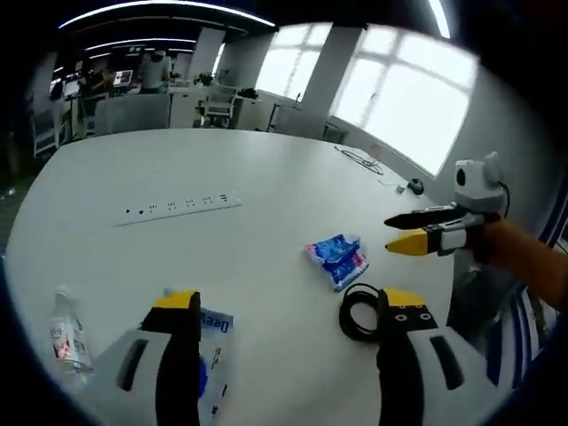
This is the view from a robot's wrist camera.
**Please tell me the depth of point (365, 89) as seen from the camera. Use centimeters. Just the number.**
199.4

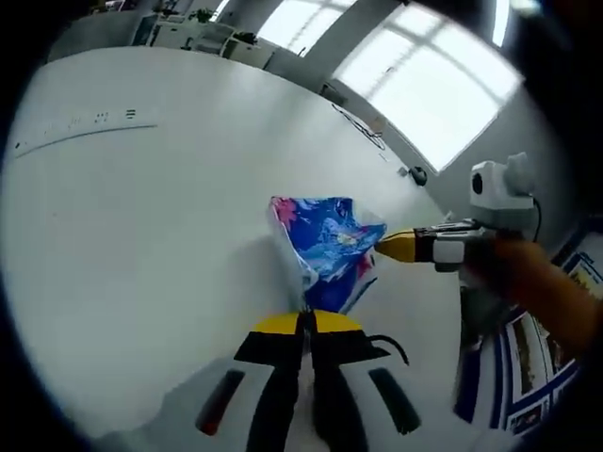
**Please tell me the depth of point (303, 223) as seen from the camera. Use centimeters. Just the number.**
14.8

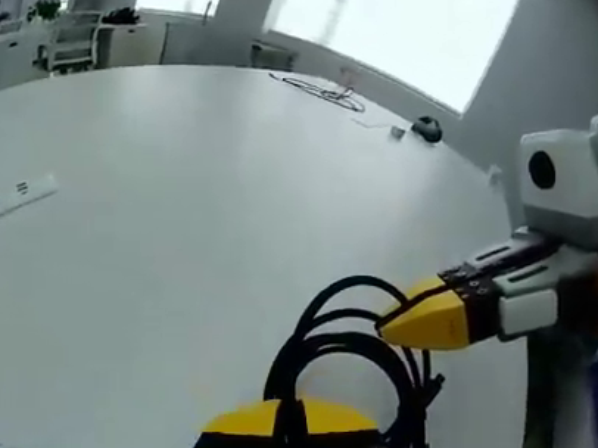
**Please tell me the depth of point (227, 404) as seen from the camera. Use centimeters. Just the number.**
17.2

